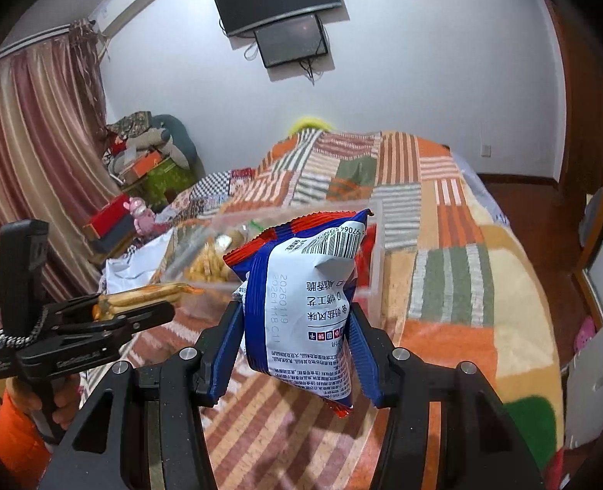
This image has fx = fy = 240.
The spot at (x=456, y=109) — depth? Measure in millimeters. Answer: It's about 1104 millimeters away.
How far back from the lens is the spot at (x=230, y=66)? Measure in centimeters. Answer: The depth is 118.8 centimeters.
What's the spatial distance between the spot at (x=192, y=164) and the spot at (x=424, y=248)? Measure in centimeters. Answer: Just about 170.4 centimeters.
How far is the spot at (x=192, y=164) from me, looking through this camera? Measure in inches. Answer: Roughly 61.7 inches from the viewpoint.
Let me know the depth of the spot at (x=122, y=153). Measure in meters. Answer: Somewhere near 1.348 meters.
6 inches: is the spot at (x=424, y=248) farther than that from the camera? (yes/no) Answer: Yes
